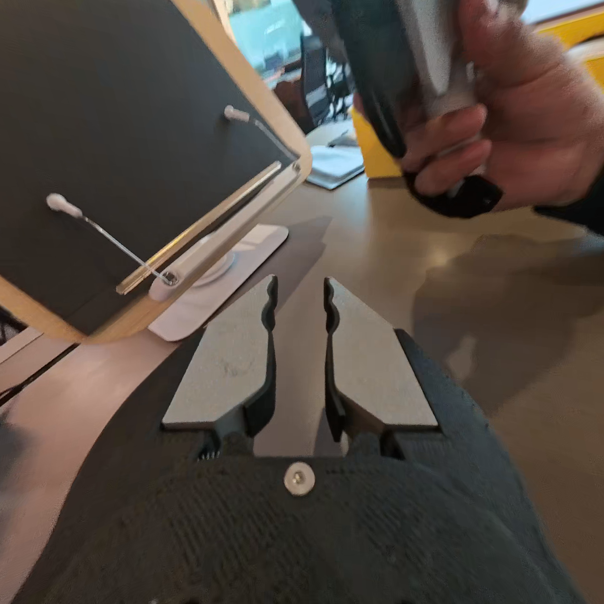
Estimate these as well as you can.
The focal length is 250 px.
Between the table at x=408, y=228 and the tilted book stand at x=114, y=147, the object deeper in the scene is the table.
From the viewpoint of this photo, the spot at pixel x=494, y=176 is 168 mm away.
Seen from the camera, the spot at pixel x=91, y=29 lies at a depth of 215 mm.
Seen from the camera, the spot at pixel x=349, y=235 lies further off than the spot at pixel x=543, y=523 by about 212 mm.
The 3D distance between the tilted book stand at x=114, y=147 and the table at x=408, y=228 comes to 298 mm.
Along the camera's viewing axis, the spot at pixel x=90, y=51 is 211 mm out.
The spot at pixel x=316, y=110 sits 2449 mm from the camera.
